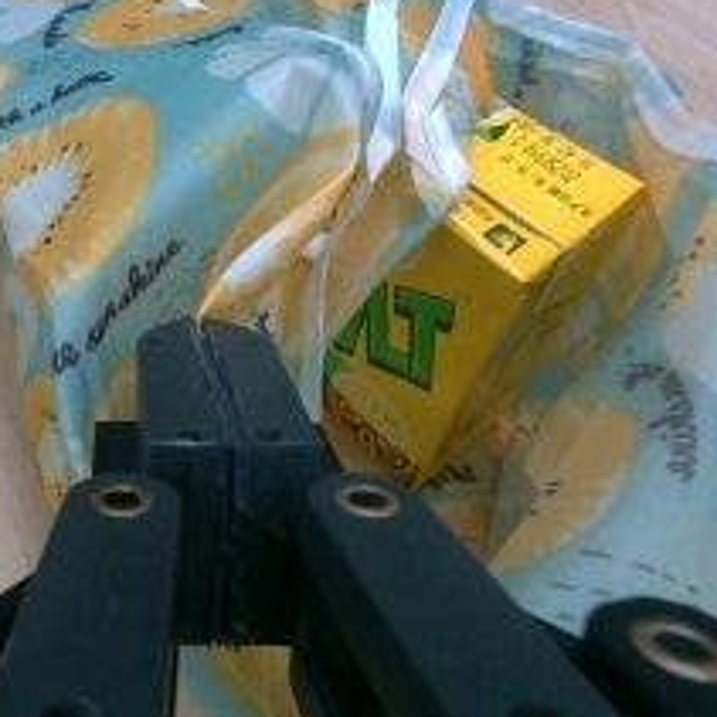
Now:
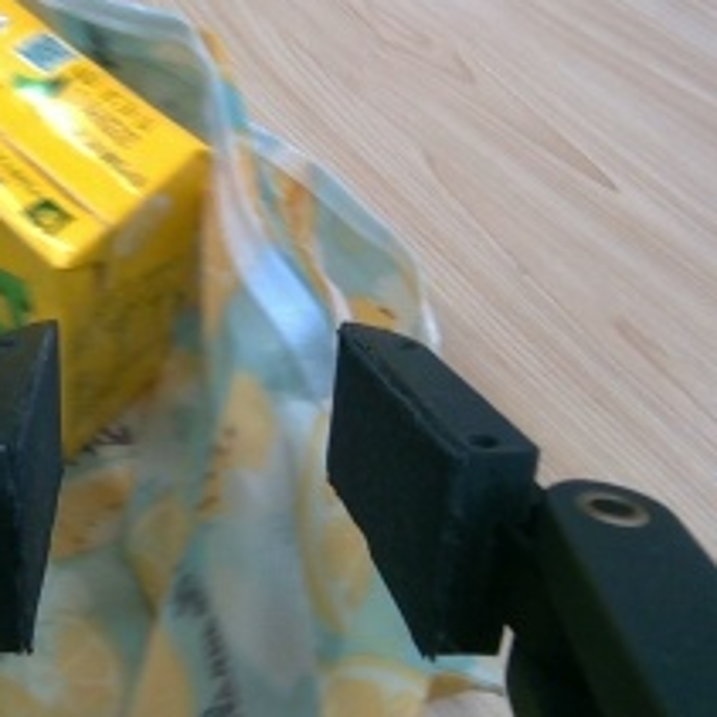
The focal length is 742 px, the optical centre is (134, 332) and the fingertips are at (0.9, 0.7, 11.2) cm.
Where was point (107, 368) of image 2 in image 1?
[485, 397]
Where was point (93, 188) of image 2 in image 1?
[544, 216]
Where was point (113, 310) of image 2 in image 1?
[513, 338]
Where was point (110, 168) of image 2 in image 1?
[556, 199]
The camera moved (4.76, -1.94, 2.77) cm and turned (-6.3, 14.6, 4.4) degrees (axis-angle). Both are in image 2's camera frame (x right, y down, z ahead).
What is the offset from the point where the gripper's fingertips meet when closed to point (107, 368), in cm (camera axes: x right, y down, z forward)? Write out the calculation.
Match in image 1: (485, 397)
Lens distortion: small
With the camera's turn undone = (485, 397) rotated by (6.3, -14.6, -4.4) degrees = (275, 295)
Shift in x = 275 - 107 = 168 px
Pixels from centre = 275 - 134 = 141 px
Depth = (focal length * move right - pixels from centre * move ahead) / shift = (742 * 4.76 - 141 * 2.77) / 168 = (3531.92 - 390.57) / 168 = 3141.35 / 168 = 18.7 cm
Right of the camera = (x - centre x) * depth / focal length = (107 - 134) * 18.7 / 742 = -0.7 cm
Down from the camera = (y - centre y) * depth / focal length = (368 - 332) * 18.7 / 742 = 0.9 cm
Offset = (right, down, depth) - fingertips = (-0.7, 0.9, 18.7) - (0.9, 0.7, 11.2) = (-1.6, 0.2, 7.5) cm
Would closing now pinch that exact spot? no
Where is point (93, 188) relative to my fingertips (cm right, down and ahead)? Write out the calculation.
Match in image 1: (544, 216)
Lens distortion: small
With the camera's turn undone = (544, 216) rotated by (6.3, -14.6, -4.4) degrees = (318, 124)
Shift in x = 318 - 93 = 225 px
Pixels from centre = 318 - 134 = 184 px
Depth = (focal length * move right - pixels from centre * move ahead) / shift = (742 * 4.76 - 184 * 2.77) / 225 = (3531.92 - 509.68) / 225 = 3022.24 / 225 = 13.4 cm
Right of the camera = (x - centre x) * depth / focal length = (93 - 134) * 13.4 / 742 = -0.7 cm
Down from the camera = (y - centre y) * depth / focal length = (188 - 332) * 13.4 / 742 = -2.6 cm
Offset = (right, down, depth) - fingertips = (-0.7, -2.6, 13.4) - (0.9, 0.7, 11.2) = (-1.6, -3.3, 2.2) cm
Would closing now pinch that exact spot? no
